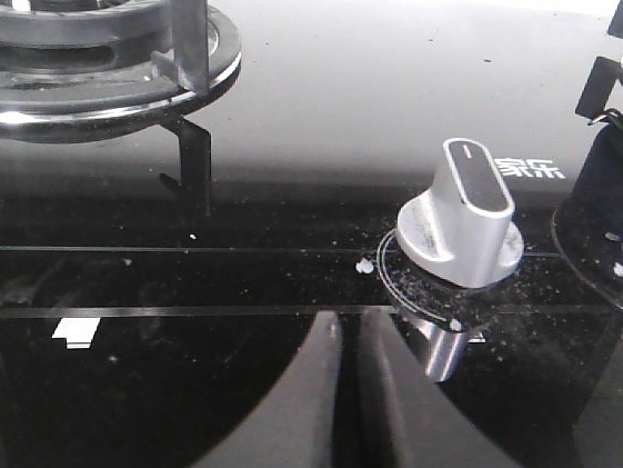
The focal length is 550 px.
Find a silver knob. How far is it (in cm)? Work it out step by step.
Location: (458, 231)
Edge pixels: (435, 274), (499, 174)
Span in the image = sqrt((499 - 435)**2 + (274 - 174)**2) = 119 px
Actual span ~ 3.8 cm
Depth = focal length * actual span / span in the image = 550 * 3.8 / 119 = 17.6 cm
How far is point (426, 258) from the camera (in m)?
0.176
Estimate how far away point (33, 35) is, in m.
0.254
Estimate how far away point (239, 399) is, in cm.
14.5
